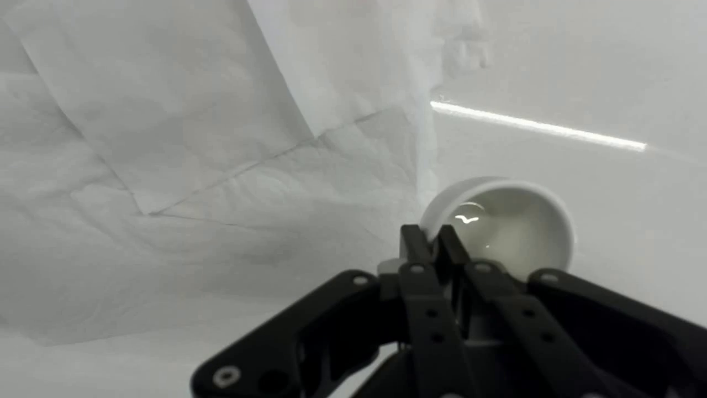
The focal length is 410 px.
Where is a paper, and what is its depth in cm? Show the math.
Location: (158, 68)
Endpoints: (69, 118), (256, 26)
Size in the image = √((256 - 69)² + (118 - 26)²) = 208 px
Real size ≈ 12.0 cm
Distance from the camera = focal length · real size / size in the image = 410 · 12.0 / 208 = 23.7 cm
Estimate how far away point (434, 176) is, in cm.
27.5
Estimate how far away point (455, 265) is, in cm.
13.7
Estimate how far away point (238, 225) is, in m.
0.27
